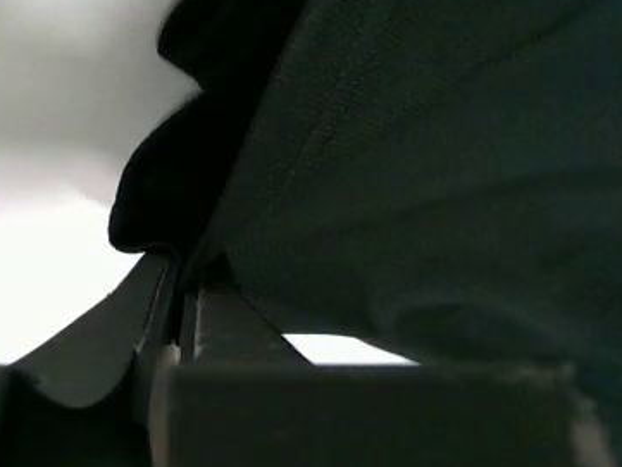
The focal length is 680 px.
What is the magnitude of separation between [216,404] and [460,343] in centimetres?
27.3

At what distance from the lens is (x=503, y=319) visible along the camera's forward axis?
29.0cm

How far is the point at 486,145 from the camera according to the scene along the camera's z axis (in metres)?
0.202

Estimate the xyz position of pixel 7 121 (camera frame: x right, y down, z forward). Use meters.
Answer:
(-0.071, -0.026, 0.149)

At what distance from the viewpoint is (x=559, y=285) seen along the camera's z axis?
0.924ft

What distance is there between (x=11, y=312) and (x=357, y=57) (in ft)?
0.448

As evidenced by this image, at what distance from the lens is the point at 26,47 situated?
0.441 ft

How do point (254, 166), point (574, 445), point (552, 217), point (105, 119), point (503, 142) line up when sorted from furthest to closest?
point (552, 217) > point (503, 142) > point (254, 166) > point (105, 119) > point (574, 445)

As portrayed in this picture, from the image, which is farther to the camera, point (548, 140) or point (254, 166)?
point (548, 140)

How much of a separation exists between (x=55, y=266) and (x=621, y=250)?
0.208m

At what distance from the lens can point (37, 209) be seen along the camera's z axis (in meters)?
0.175

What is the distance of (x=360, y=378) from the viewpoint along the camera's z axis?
35 mm

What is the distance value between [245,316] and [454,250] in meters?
0.156

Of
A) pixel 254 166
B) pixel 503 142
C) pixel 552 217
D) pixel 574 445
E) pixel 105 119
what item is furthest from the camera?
pixel 552 217

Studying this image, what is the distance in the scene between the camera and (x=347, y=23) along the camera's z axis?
5.94 inches

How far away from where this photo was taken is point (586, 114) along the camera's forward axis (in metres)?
0.204

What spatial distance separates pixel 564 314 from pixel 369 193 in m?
0.138

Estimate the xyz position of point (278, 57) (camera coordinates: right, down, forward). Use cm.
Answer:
(-0.8, -4.1, 15.5)

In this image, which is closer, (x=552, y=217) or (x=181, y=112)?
(x=181, y=112)

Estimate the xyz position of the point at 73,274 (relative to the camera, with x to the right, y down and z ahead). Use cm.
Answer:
(-7.4, 1.3, 20.4)

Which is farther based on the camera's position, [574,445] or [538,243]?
[538,243]

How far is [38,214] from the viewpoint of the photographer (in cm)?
17.7

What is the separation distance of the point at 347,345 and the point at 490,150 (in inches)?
4.48
